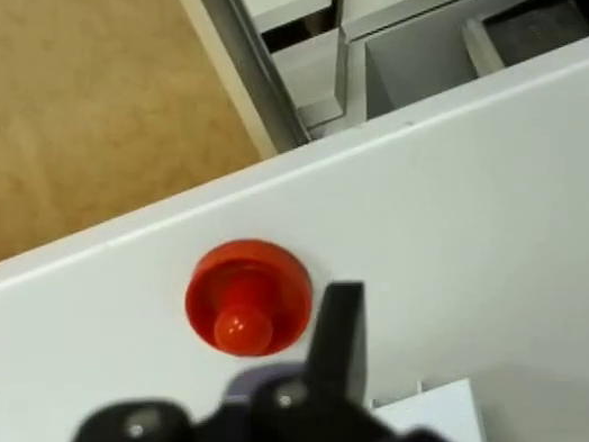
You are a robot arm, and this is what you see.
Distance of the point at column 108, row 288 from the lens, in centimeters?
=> ~50.8 centimeters.
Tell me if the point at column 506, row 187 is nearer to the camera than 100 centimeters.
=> Yes.
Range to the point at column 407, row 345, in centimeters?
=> ~53.4 centimeters.
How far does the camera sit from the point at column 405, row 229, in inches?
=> ~19.3 inches.
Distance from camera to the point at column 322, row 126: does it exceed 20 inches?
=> Yes.
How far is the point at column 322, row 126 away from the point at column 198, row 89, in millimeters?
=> ~114 millimeters.
